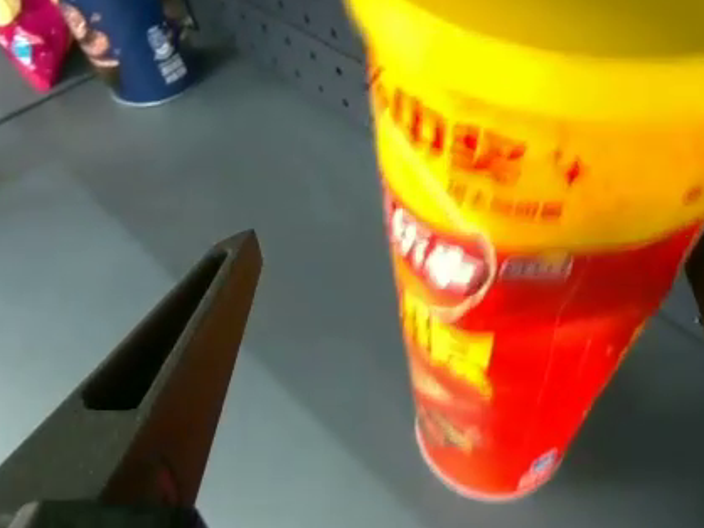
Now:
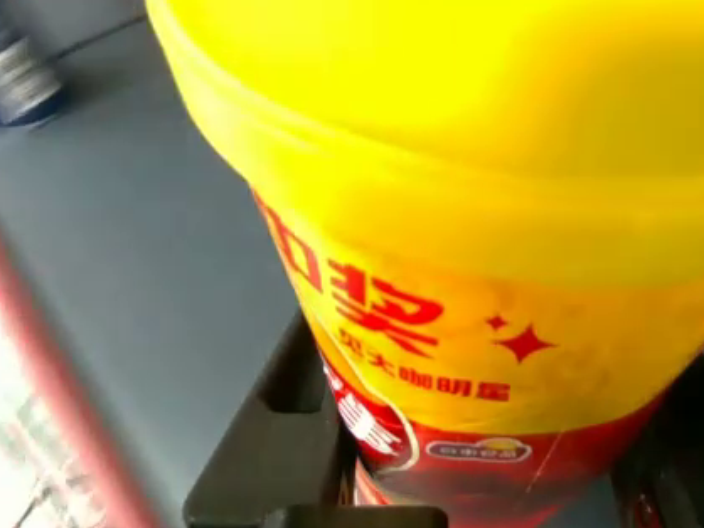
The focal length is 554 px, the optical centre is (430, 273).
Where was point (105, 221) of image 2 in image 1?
out of view
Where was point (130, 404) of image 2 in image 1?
out of view
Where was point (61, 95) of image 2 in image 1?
out of view
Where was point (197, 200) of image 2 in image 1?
[62, 304]
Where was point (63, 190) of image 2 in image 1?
out of view
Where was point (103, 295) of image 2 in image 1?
out of view
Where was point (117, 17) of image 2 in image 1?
out of view
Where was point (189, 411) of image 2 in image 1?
out of view
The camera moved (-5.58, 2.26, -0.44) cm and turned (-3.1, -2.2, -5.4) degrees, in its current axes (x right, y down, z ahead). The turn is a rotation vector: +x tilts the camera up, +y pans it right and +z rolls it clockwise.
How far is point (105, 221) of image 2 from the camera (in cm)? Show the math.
Match in image 1: out of view, so can't triangulate
Estimated depth ≈ 29.5 cm
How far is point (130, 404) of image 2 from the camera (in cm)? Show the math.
Match in image 1: out of view, so can't triangulate
Estimated depth ≈ 24.1 cm
